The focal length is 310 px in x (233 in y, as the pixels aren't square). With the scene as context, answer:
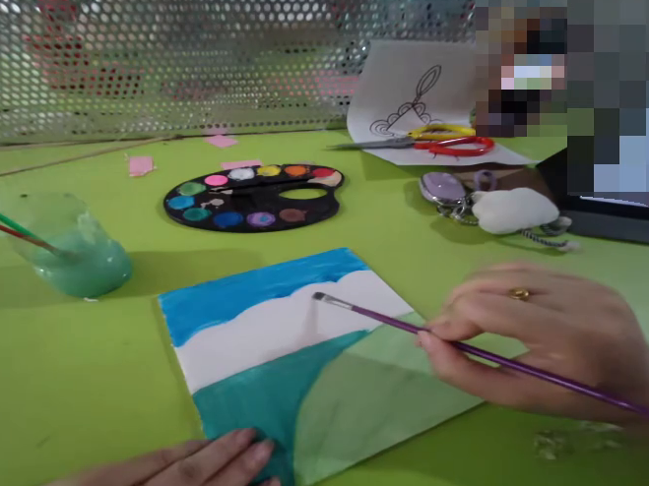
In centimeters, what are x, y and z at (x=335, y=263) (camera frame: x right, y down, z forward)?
(0.7, 2.5, 28.3)

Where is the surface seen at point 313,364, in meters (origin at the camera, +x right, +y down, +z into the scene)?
(-0.008, 0.109, 0.198)

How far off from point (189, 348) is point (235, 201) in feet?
0.71

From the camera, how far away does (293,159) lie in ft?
1.45

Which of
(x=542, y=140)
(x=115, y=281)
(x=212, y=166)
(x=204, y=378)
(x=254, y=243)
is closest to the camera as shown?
(x=204, y=378)

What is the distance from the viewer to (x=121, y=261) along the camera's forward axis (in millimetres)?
225

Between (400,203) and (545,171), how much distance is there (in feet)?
0.71

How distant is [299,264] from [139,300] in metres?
0.14

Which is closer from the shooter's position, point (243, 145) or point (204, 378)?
point (204, 378)

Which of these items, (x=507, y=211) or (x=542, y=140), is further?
(x=542, y=140)

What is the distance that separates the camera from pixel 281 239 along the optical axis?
30.4cm

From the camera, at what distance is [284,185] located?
0.38 meters

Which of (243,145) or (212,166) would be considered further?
(243,145)

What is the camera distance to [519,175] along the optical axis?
1.564ft

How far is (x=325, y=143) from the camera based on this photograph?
49.0 cm

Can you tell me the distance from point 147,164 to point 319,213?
0.25m

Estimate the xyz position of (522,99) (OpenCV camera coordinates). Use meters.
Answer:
(0.269, -0.262, 0.554)

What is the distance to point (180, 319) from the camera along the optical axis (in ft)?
0.68

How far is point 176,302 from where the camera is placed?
0.22 m

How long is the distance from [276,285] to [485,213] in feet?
0.75

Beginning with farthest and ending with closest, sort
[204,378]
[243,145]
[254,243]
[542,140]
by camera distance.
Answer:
[542,140], [243,145], [254,243], [204,378]

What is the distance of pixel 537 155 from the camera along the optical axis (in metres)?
0.51

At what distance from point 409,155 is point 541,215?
0.20 m
